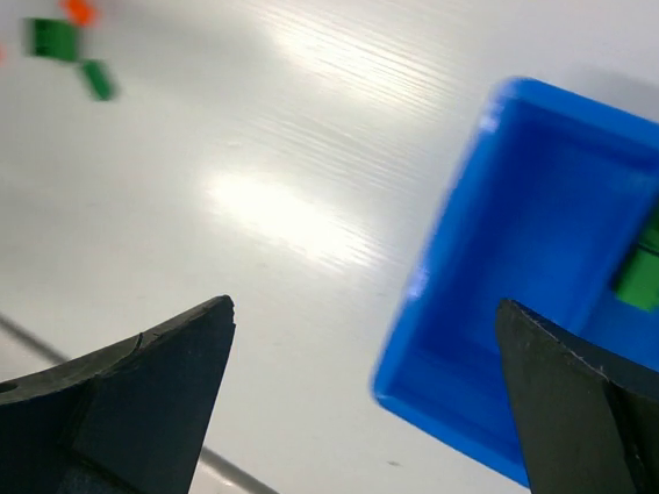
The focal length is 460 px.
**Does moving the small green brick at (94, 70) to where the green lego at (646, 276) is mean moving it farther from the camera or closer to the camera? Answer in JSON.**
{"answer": "closer"}

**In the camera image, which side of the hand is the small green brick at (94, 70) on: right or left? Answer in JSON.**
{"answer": "left"}

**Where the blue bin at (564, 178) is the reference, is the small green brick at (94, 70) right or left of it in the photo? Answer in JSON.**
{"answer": "left"}

